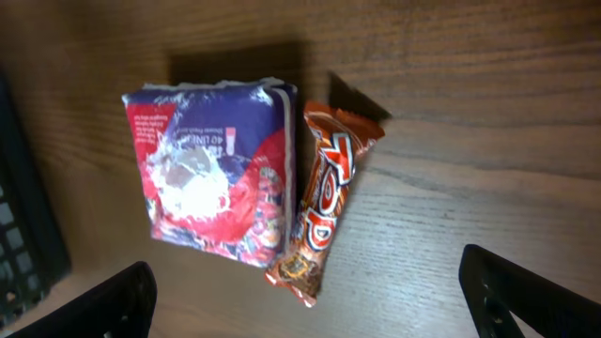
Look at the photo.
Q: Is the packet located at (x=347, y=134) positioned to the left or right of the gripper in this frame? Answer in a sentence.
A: To reach the packet located at (x=347, y=134), the hand has to go right.
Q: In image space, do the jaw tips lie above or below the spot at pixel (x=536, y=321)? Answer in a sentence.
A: The jaw tips appear above the spot at pixel (x=536, y=321) in the camera image.
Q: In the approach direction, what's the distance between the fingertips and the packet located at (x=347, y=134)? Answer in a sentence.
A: The approach depth from the fingertips to the packet located at (x=347, y=134) is about 10.6cm.
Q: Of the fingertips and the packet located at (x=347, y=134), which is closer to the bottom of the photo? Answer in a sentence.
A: The fingertips are nearer the bottom of the photo than the packet located at (x=347, y=134).
